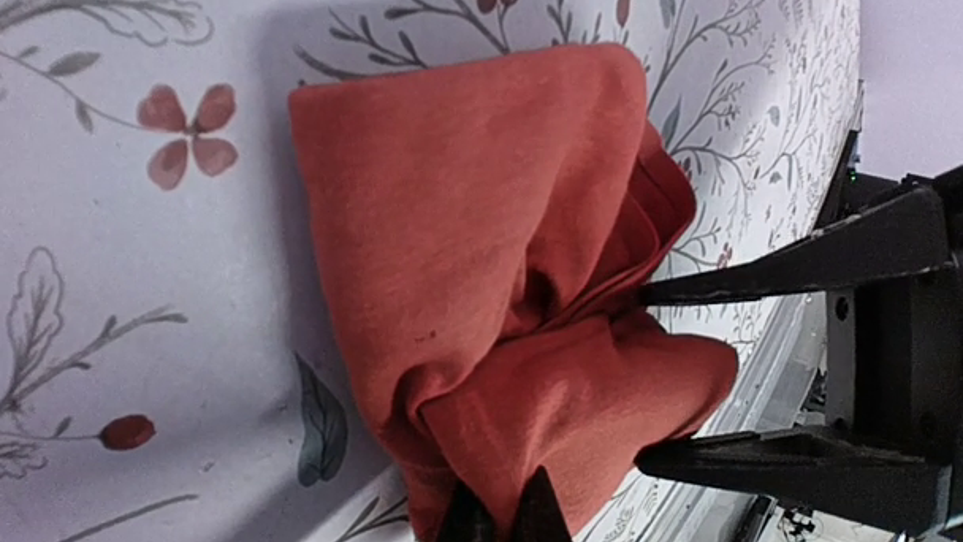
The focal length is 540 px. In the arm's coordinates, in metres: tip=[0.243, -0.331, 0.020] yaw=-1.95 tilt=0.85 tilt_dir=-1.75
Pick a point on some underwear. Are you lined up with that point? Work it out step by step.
Underwear: pixel (475, 238)
Spot straight below the gripper: (436, 444)
Error right in the picture ≈ -0.001 m
Error up in the picture ≈ 0.050 m
Picture right, in the arm's axes = (cos(yaw), sin(yaw)) = (cos(-1.95), sin(-1.95)) = (-0.370, -0.929)
Picture up, in the arm's axes = (-sin(yaw), cos(yaw)) = (0.929, -0.370)
Move = error right × picture right + error up × picture up = -0.001 × (-0.370, -0.929) + 0.050 × (0.929, -0.370) = (0.047, -0.018) m
Target = tip + move = (0.243, -0.331) + (0.047, -0.018) = (0.290, -0.349) m
Distance to move = √(0.047² + (-0.018)²) = 0.050 m
Lined up (within 0.02 m)? 0.050 ≥ 0.02, so no
